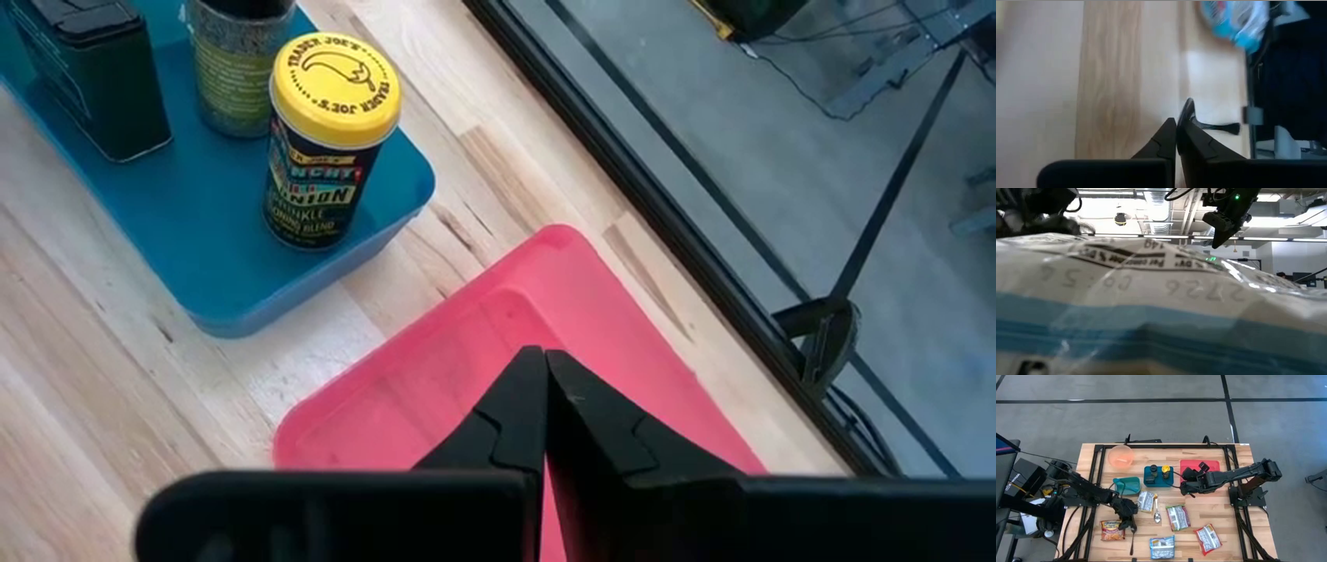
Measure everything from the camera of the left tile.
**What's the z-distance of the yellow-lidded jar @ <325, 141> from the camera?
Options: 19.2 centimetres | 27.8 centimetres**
19.2 centimetres

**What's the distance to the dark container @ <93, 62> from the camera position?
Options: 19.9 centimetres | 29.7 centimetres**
19.9 centimetres

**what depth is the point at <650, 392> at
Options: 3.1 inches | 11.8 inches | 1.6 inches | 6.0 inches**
11.8 inches

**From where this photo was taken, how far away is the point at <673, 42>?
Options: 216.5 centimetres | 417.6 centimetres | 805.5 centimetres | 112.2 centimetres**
216.5 centimetres

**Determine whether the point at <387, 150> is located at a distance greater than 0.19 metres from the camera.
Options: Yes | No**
Yes

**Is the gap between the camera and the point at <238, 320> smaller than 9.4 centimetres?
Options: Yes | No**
No

